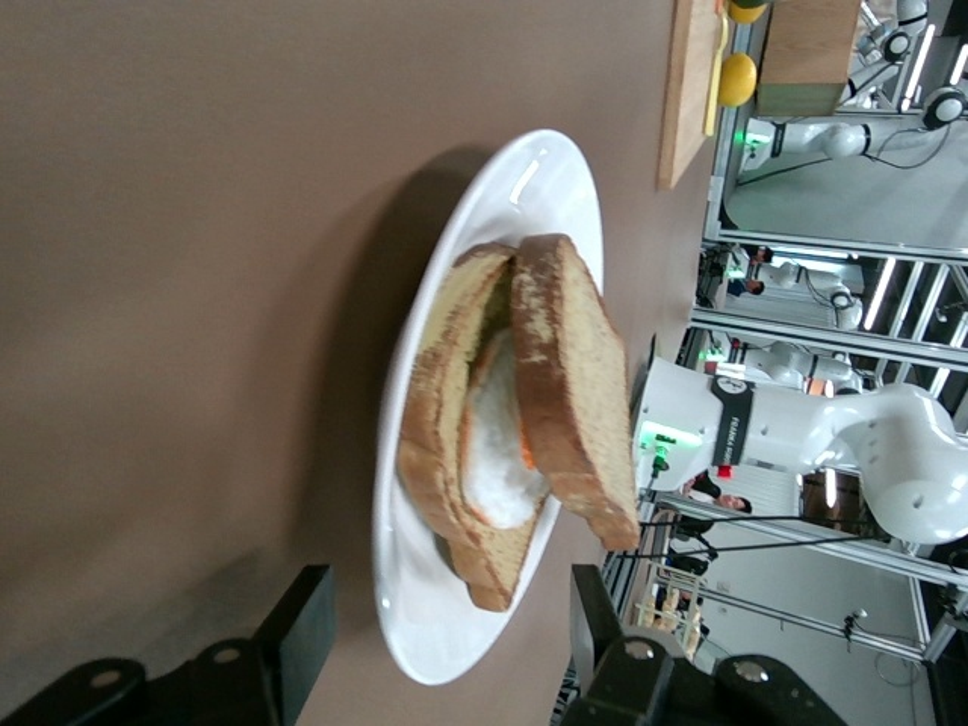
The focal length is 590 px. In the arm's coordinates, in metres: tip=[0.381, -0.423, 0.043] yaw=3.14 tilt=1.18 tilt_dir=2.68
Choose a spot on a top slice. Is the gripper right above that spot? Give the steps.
Top slice: pixel (572, 380)
Going straight down, the gripper lands at: (304, 537)
Offset right in the picture ≈ 0.075 m
Offset up in the picture ≈ 0.030 m
Picture right, in the arm's axes = (cos(yaw), sin(yaw)) = (cos(3.14), sin(3.14)) = (-1.000, 0.002)
Picture up, in the arm's axes = (-sin(yaw), cos(yaw)) = (-0.002, -1.000)
Move = offset right × picture right + offset up × picture up = 0.075 × (-1.000, 0.002) + 0.030 × (-0.002, -1.000) = (-0.075, -0.030) m
New position = tip + move = (0.381, -0.423) + (-0.075, -0.030) = (0.306, -0.453) m
Length of the move = √((-0.075)² + (-0.030)²) = 0.081 m
Lined up (within 0.02 m)? 0.081 ≥ 0.02, so no
